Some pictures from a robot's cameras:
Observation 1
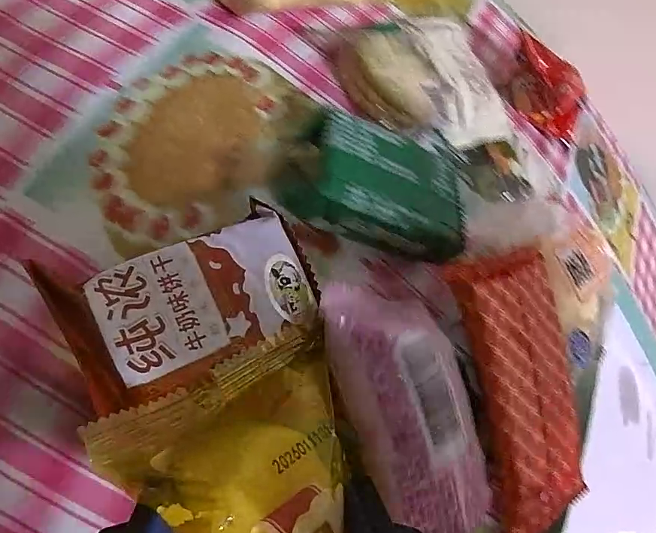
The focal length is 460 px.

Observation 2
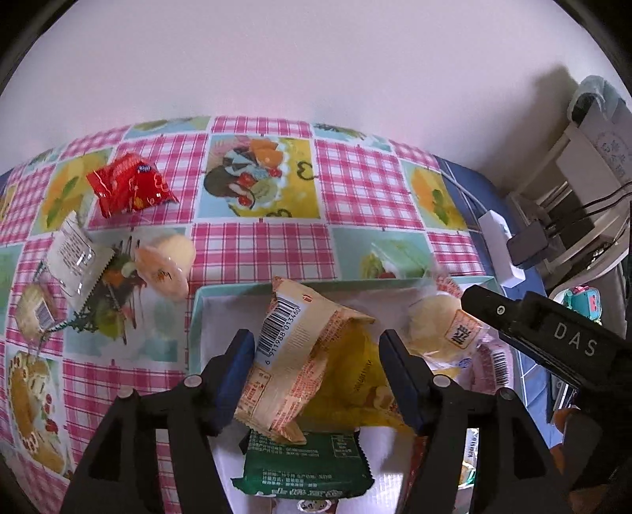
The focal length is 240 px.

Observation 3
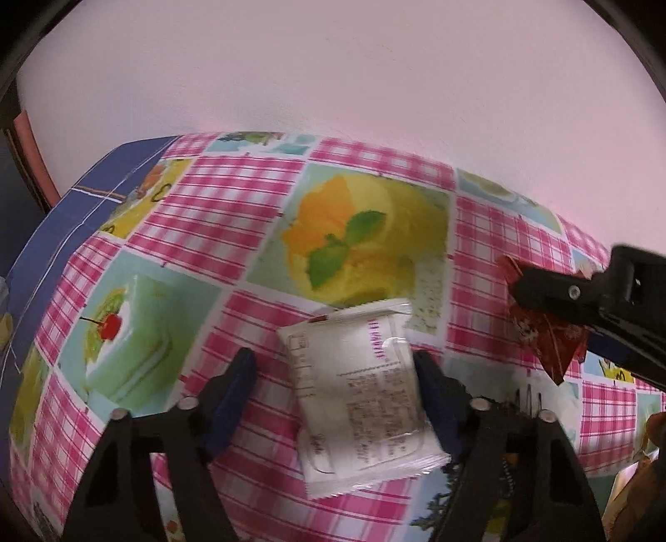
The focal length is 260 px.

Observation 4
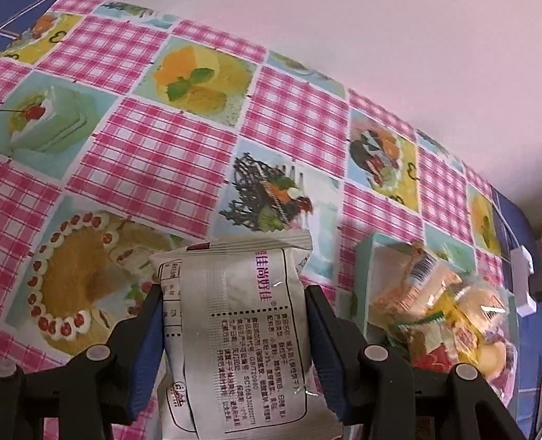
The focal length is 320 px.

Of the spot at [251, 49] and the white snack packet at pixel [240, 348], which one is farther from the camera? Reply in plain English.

The spot at [251, 49], it's more distant.

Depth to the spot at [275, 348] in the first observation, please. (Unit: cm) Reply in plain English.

11.8 cm or so.

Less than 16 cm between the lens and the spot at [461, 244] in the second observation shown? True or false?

False

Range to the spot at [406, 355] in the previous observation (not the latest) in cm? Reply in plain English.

I'd say 10.5 cm.

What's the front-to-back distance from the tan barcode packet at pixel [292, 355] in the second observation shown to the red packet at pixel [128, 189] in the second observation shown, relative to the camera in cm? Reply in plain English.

The red packet at pixel [128, 189] in the second observation shown is farther by 3.1 cm.

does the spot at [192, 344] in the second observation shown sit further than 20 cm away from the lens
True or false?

False

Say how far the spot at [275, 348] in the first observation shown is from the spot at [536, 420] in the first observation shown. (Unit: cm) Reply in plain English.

Around 12.3 cm, point to point.

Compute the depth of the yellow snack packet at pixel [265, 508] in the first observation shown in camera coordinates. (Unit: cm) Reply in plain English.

I'd estimate 8.4 cm.

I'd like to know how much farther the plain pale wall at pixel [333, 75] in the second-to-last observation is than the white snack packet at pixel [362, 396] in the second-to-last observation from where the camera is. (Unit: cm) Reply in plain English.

Depth difference is 7.8 cm.

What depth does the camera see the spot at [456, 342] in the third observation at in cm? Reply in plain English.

12.5 cm or so.

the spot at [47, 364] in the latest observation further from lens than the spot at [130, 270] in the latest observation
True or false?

False

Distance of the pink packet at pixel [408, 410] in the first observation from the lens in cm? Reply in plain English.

Estimated at 11.0 cm.

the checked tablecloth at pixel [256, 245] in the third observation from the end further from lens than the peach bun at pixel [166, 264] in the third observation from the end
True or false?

True

